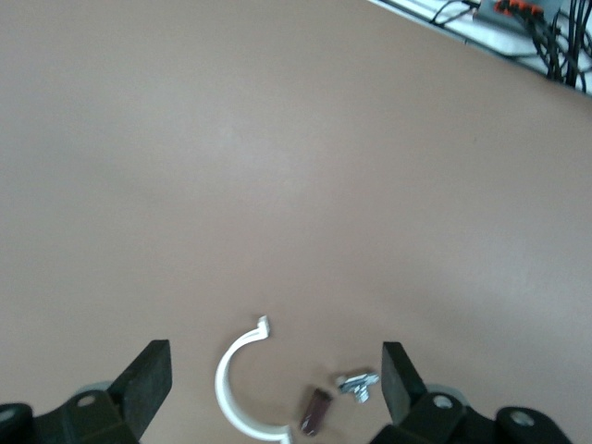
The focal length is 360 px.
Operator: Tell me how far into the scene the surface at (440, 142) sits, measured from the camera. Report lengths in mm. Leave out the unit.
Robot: 514
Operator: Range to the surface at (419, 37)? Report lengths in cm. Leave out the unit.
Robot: 51.2
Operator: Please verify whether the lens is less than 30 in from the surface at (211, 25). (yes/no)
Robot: Yes.
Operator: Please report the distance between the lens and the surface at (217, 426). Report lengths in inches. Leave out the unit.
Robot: 22.1
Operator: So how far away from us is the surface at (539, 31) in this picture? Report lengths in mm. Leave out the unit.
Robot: 475
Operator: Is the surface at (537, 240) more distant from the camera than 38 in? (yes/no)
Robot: No.
